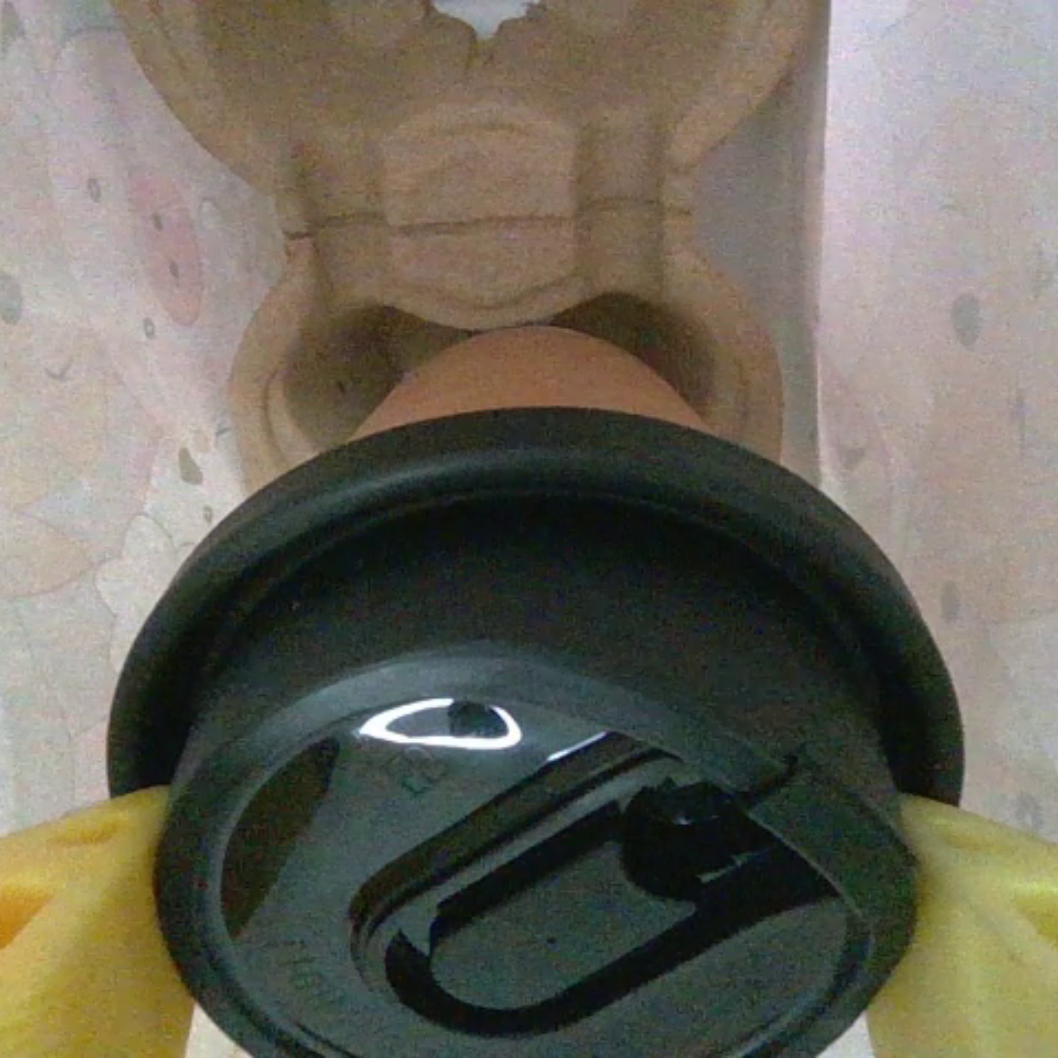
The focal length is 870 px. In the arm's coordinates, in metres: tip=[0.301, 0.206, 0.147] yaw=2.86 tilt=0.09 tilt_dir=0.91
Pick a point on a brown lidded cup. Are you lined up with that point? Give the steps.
Brown lidded cup: at (538, 728)
Going straight down, the gripper lands at: (532, 838)
Offset right in the picture ≈ 0.000 m
Offset up in the picture ≈ 0.028 m
Picture right, in the arm's axes = (cos(yaw), sin(yaw)) = (cos(2.86), sin(2.86)) = (-0.961, 0.278)
Picture up, in the arm's axes = (-sin(yaw), cos(yaw)) = (-0.278, -0.961)
Move = offset right × picture right + offset up × picture up = 0.000 × (-0.961, 0.278) + 0.028 × (-0.278, -0.961) = (-0.008, -0.027) m
Goal = tip + move = (0.301, 0.206) + (-0.008, -0.027) = (0.293, 0.179) m
Length of the move = √((-0.008)² + (-0.027)²) = 0.028 m
Lined up (within 0.02 m)? 0.028 ≥ 0.02, so no
